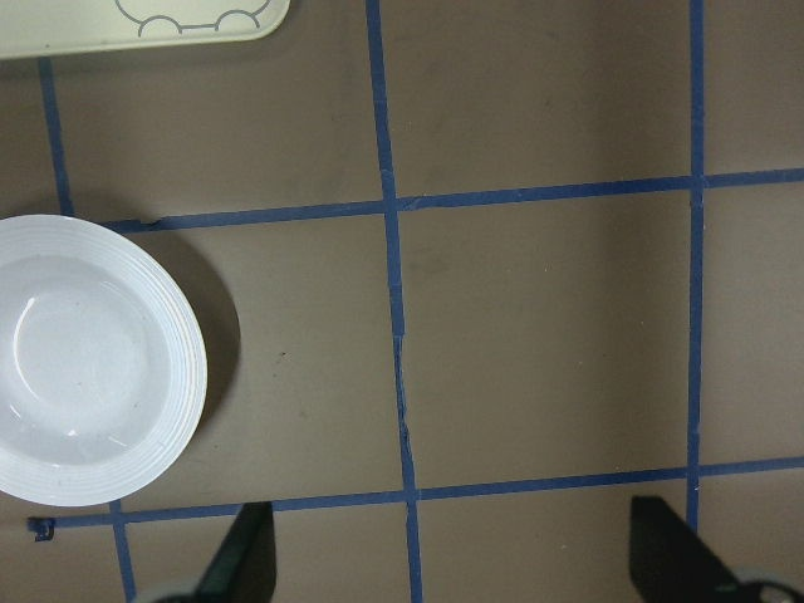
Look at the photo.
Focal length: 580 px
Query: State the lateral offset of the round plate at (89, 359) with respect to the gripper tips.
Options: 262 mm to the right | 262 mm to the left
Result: 262 mm to the left
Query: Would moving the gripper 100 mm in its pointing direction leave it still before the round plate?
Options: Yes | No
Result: Yes
